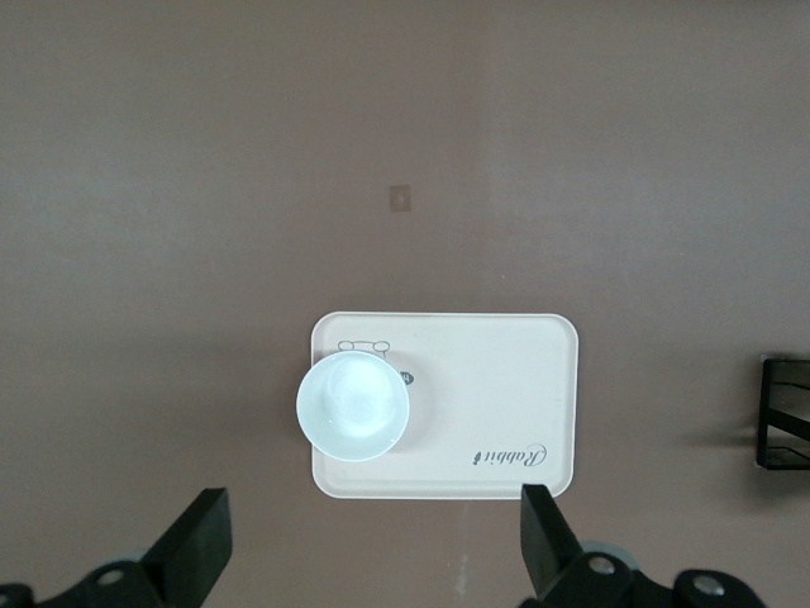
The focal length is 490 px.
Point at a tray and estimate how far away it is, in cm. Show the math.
Position in the image: (490, 379)
Endpoints: (444, 313), (444, 498)
Span in the image = 498 − 313 = 185 px
Actual span ≈ 22.0 cm
Distance from the camera = focal length × actual span / span in the image = 490 × 22.0 / 185 = 58.3 cm
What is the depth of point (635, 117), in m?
0.549
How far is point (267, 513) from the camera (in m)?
0.587
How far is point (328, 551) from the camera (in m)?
0.591
